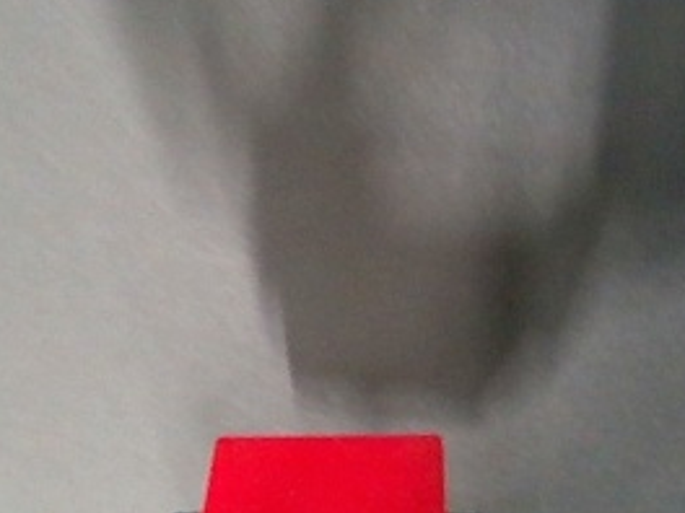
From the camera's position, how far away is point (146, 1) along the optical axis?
0.480ft

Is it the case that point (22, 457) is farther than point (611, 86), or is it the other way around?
point (22, 457)

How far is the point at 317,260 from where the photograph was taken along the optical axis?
6.85 inches

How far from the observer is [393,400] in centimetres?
19.2

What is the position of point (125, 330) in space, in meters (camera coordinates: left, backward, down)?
(0.040, -0.190, 0.014)

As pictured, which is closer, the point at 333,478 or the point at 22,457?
the point at 333,478

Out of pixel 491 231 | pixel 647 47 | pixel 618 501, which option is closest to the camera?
pixel 647 47

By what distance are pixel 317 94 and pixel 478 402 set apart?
0.071 meters

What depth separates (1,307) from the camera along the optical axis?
0.190 m

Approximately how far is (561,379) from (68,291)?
9.2cm

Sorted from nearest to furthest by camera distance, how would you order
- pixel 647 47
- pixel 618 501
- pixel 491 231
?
pixel 647 47 → pixel 491 231 → pixel 618 501

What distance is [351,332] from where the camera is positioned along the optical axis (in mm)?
183

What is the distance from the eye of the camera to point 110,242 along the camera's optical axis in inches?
7.01

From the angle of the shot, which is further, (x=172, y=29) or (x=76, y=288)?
(x=76, y=288)

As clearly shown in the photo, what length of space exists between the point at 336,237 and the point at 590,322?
0.047 m

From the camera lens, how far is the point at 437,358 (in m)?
0.185

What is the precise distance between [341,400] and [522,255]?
0.159 feet

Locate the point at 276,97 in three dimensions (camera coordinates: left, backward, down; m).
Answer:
(0.010, -0.153, -0.024)

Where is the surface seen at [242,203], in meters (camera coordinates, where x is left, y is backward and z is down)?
(0.017, -0.168, -0.009)

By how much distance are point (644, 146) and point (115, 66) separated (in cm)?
8.2

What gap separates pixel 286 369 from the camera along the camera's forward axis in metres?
0.191

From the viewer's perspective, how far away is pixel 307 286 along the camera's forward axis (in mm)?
178
